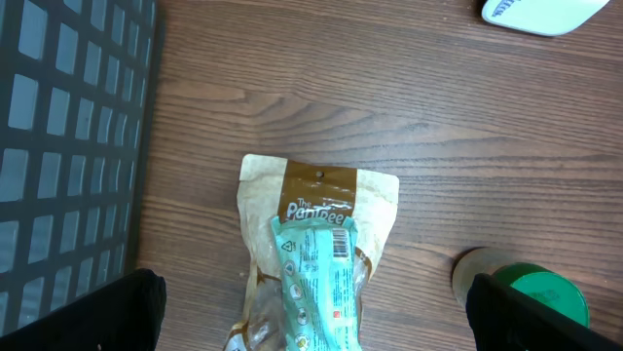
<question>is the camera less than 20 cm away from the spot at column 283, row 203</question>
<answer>no</answer>
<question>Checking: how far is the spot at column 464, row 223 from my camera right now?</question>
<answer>about 0.312 m</answer>
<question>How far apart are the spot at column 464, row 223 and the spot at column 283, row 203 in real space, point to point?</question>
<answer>about 0.180 m</answer>
